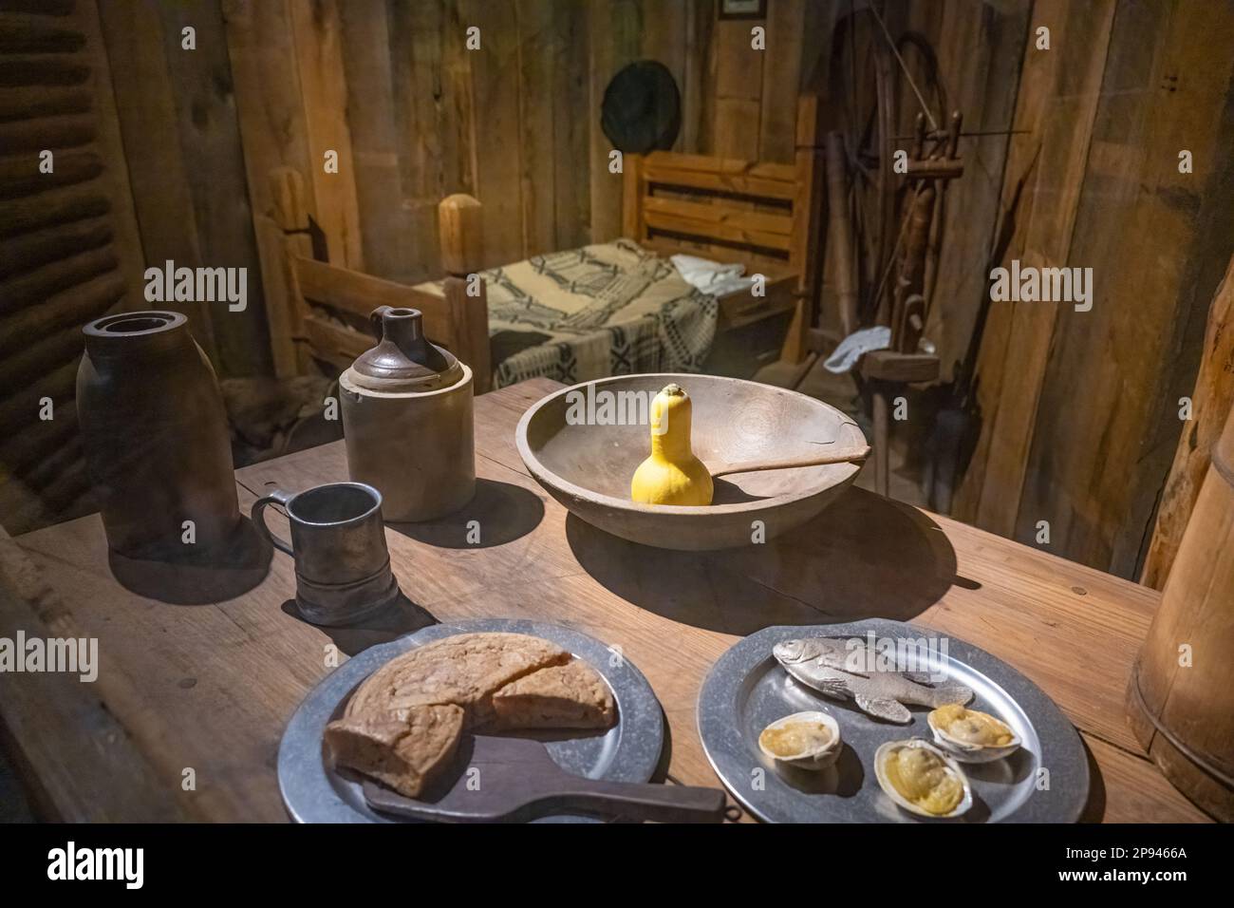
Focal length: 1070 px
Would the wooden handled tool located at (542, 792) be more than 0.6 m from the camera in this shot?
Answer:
yes
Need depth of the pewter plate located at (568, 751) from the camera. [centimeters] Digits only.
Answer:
83.1
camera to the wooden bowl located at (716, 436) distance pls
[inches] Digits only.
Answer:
51.1
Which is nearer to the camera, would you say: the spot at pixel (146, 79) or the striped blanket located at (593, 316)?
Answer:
spot at pixel (146, 79)
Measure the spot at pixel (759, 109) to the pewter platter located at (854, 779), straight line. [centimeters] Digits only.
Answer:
281.4
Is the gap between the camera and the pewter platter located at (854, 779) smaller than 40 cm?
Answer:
no
